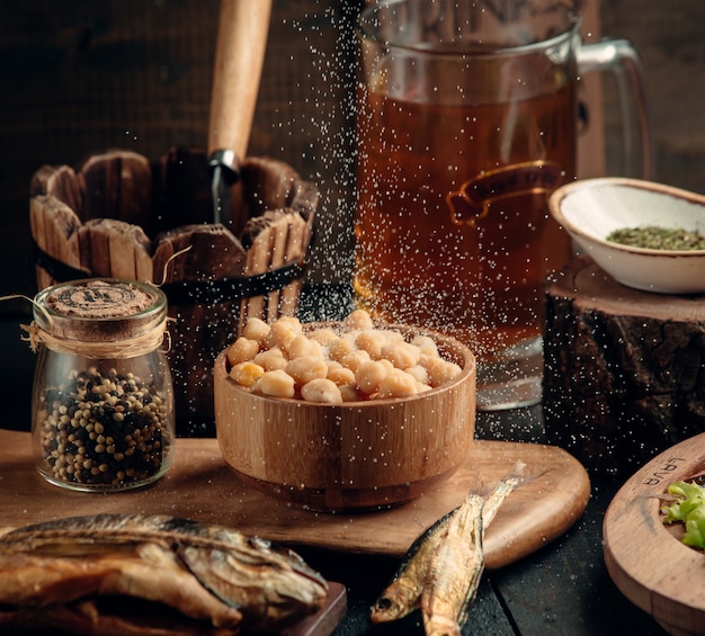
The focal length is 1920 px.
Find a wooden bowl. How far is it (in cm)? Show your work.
Location: (347, 440)
Opposite edges: (221, 449), (473, 431)
Size in pixels = sqrt((473 - 221)^2 + (449 - 431)^2) = 253 px
True size ≈ 8.9 cm
Depth = focal length * true size / size in pixels = 1920 * 8.9 / 253 = 67.5 cm
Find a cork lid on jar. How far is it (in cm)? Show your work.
Location: (100, 310)
Opposite edges: (34, 311), (166, 308)
Size in pixels = sqrt((166 - 34)^2 + (311 - 308)^2) = 132 px
True size ≈ 4.8 cm
Depth = focal length * true size / size in pixels = 1920 * 4.8 / 132 = 69.8 cm
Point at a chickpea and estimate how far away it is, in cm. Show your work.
Location: (321, 392)
Opposite edges: (301, 388), (341, 394)
Size in pixels = sqrt((341 - 301)^2 + (394 - 388)^2) = 40 px
True size ≈ 1.4 cm
Depth = focal length * true size / size in pixels = 1920 * 1.4 / 40 = 67.2 cm
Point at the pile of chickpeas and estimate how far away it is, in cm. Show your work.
Location: (336, 361)
Opposite edges: (228, 357), (460, 366)
Size in pixels = sqrt((460 - 228)^2 + (366 - 357)^2) = 232 px
True size ≈ 8.3 cm
Depth = focal length * true size / size in pixels = 1920 * 8.3 / 232 = 68.7 cm
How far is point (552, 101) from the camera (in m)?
0.795
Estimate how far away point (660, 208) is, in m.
0.802
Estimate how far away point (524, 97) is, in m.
0.784
